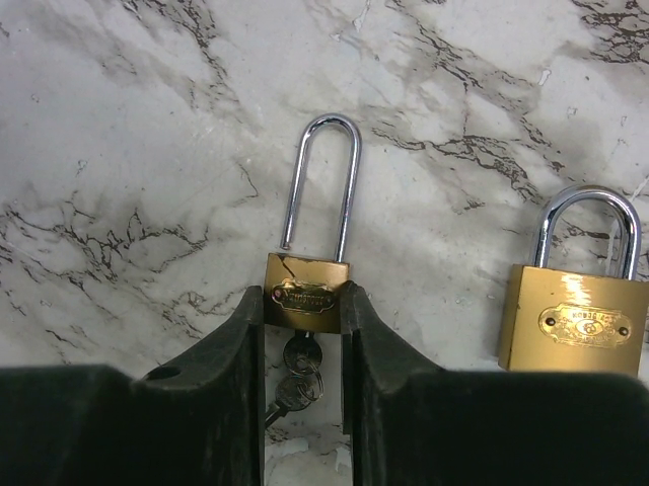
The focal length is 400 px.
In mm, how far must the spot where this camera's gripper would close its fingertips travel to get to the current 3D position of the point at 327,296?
9

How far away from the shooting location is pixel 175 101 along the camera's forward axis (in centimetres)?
15.3

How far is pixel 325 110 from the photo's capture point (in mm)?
153

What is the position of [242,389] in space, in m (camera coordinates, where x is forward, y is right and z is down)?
(0.077, -0.016, 0.028)

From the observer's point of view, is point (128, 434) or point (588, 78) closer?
point (128, 434)

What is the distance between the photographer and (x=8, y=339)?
0.506 ft

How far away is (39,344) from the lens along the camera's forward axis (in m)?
0.154

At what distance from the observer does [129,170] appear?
153 mm

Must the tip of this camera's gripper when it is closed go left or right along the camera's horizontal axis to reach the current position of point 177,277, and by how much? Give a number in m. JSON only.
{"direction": "left", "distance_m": 0.051}

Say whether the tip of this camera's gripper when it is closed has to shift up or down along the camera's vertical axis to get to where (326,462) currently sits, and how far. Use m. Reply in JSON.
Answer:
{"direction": "down", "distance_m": 0.067}

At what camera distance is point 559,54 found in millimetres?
153

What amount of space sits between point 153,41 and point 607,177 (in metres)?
0.184

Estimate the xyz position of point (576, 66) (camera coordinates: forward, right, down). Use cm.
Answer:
(15.3, 9.7, -6.9)

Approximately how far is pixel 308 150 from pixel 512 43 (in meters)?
0.089

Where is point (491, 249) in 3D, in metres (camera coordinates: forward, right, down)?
(0.154, 0.064, 0.002)

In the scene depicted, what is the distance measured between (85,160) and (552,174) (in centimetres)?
18.1

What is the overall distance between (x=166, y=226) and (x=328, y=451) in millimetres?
108

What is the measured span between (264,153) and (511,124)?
9.6cm

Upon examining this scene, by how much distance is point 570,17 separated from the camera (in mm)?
153

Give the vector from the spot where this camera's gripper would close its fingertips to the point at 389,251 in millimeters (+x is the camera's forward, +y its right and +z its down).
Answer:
(5, 31, -16)

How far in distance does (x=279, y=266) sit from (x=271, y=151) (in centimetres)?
4.5

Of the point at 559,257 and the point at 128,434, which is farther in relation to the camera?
the point at 559,257

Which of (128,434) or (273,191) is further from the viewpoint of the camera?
(273,191)

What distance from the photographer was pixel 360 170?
0.153m

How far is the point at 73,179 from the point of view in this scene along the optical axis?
0.502 ft
